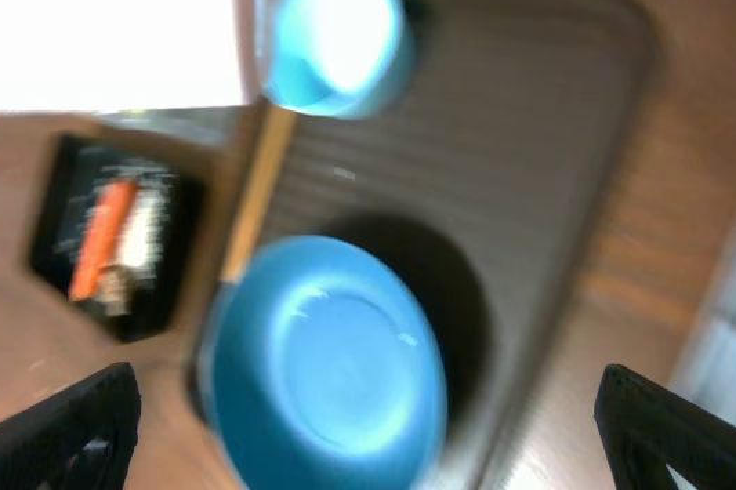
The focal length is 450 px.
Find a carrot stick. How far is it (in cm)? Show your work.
Pixel: (119, 193)
Edge pixels: (80, 300), (122, 181)
Size in pixels = √((122 - 80)² + (300 - 181)²) = 126 px
Real size ≈ 15.0 cm
Distance from the camera = focal length × real size / size in pixels = 450 × 15.0 / 126 = 53.6 cm
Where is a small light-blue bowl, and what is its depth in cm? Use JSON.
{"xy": [321, 378], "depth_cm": 36.3}
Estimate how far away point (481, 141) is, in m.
0.318
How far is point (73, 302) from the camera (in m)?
0.555
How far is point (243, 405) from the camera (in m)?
0.369
